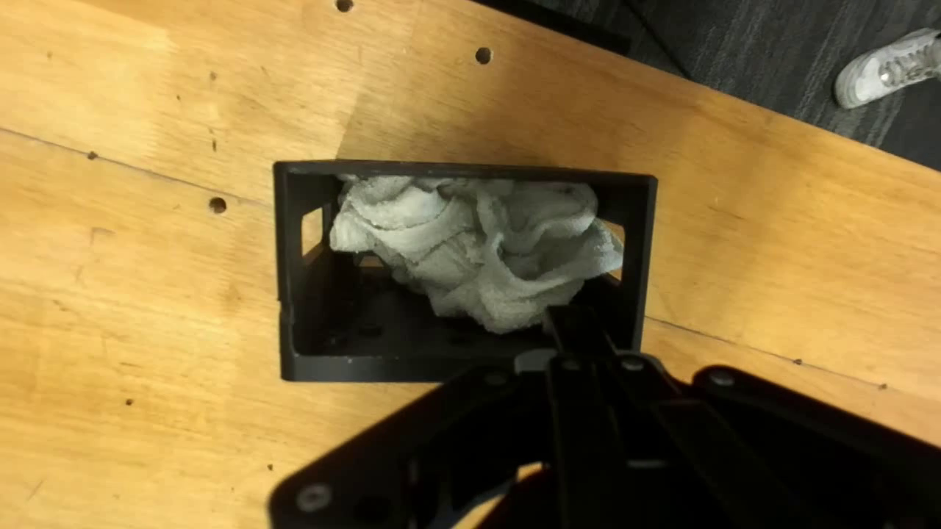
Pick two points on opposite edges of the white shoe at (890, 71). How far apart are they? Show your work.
True size ≈ 9.5 cm
Endpoints: (882, 47), (897, 89)
Size in the image = √((897 − 882)² + (89 − 47)²) = 45 px
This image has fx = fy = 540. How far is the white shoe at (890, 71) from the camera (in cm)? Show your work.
Distance = focal length × true size / size in the image = 540 × 9.5 / 45 = 114.0 cm
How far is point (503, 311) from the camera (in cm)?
22.1
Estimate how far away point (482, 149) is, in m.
0.31
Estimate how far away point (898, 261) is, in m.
0.35
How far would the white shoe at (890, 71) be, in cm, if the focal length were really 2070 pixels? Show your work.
Distance = focal length × true size / size in the image = 2070 × 9.5 / 45 = 437.0 cm
